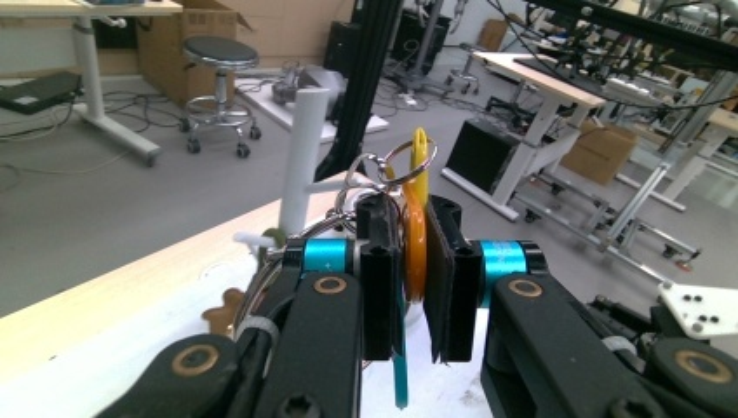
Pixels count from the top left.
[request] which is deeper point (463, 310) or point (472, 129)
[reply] point (472, 129)
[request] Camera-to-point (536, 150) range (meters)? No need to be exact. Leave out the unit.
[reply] 1.9
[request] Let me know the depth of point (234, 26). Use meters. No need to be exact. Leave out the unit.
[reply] 1.9
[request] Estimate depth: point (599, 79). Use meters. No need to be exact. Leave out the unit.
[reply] 1.9
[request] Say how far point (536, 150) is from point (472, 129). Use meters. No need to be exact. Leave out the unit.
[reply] 0.4
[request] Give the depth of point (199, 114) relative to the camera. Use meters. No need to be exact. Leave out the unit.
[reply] 1.9
